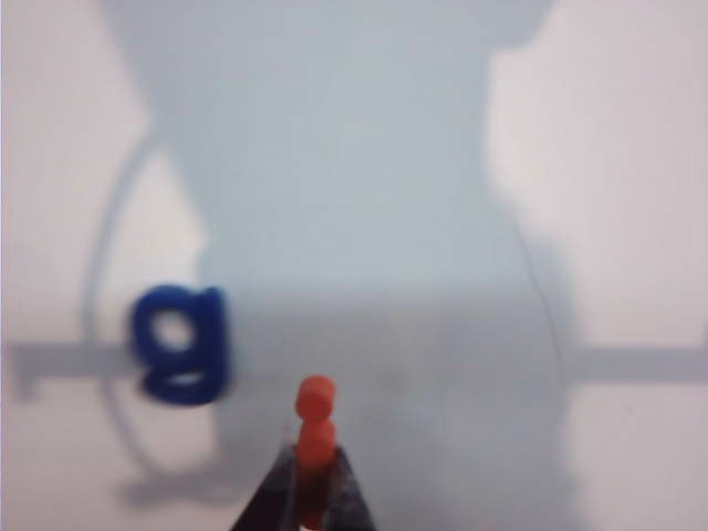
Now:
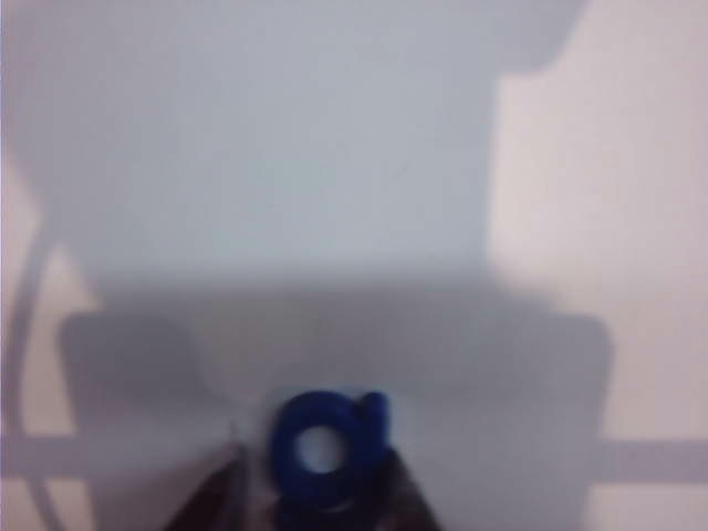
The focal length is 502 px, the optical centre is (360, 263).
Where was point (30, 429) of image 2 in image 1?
out of view
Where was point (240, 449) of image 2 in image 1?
on the gripper
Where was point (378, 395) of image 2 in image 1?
[215, 289]
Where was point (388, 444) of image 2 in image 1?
[225, 329]
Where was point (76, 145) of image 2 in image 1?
out of view
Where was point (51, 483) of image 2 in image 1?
out of view
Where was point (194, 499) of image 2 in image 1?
on the gripper
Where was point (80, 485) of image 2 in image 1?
out of view
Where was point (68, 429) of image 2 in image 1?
out of view
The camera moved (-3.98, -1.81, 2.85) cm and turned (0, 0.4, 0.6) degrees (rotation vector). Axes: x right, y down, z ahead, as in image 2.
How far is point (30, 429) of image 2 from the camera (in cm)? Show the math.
Match in image 1: out of view, so can't triangulate
Depth by eye: about 9.7 cm
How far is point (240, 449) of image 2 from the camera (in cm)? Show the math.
Match in image 1: it moves with the camera, so can't triangulate
Depth by eye: about 9.4 cm
